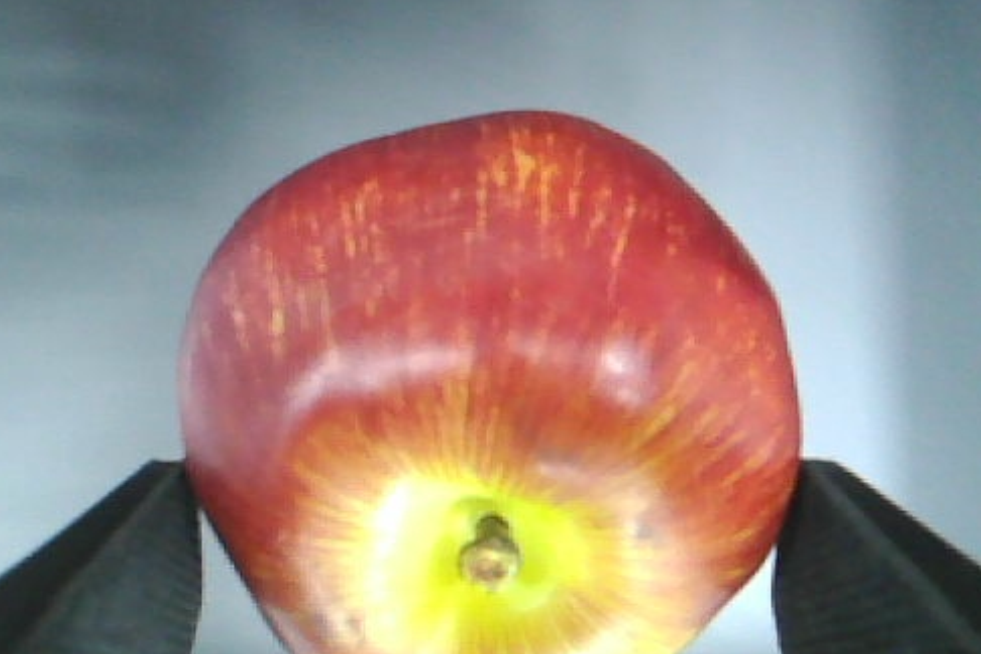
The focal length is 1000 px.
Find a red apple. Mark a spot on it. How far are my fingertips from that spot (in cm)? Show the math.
Where the fingertips would meet: pixel (494, 541), depth: about 12.0 cm
Red apple: pixel (489, 402), depth: about 9.9 cm
Forward = object depth - fingertip depth = 9.9 - 12.0 = -2.1 cm
Right of the fingertips: about -0.1 cm
Down from the fingertips: about -1.9 cm
Total distance = sqrt(forward^2 + right^2 + down^2) = sqrt((-2.1)^2 + (-0.1)^2 + (-1.9)^2) = 2.8 cm
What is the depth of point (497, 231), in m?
0.103
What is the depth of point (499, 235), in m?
0.103
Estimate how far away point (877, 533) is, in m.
0.099
